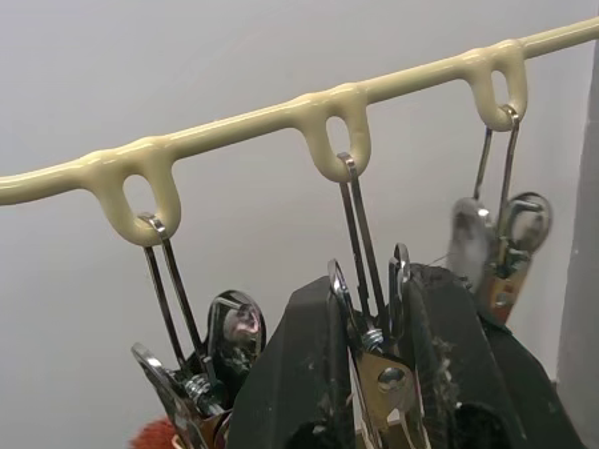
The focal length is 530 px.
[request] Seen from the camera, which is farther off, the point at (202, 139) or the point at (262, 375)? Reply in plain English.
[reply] The point at (202, 139) is the more distant one.
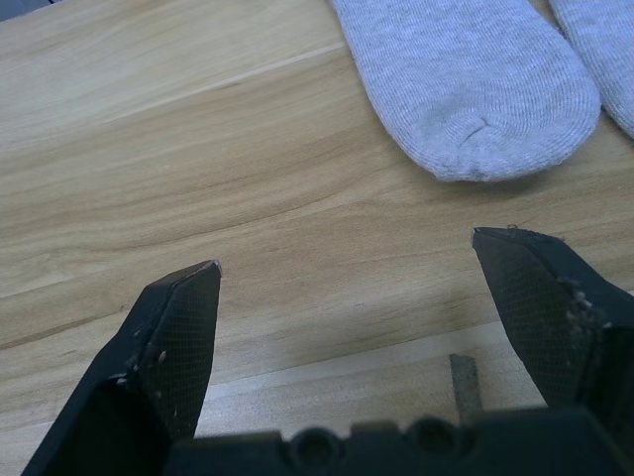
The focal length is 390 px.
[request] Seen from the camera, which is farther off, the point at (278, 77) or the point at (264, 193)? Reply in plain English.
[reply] The point at (278, 77) is the more distant one.
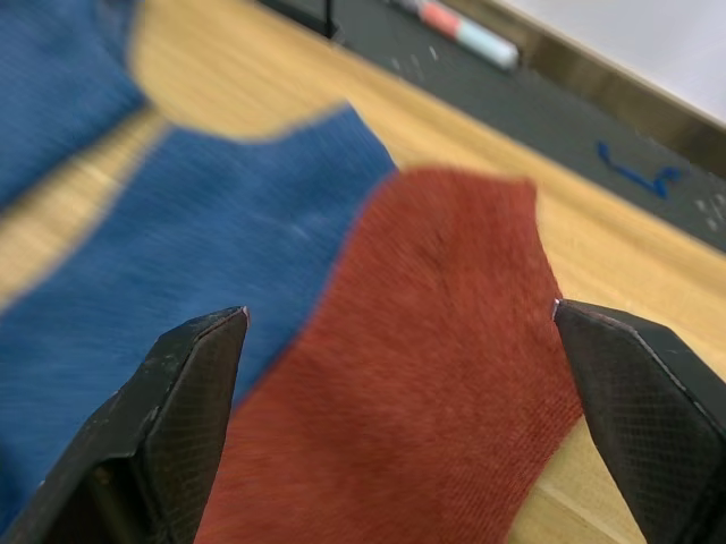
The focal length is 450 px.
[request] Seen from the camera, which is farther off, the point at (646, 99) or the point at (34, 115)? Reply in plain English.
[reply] The point at (646, 99) is the more distant one.
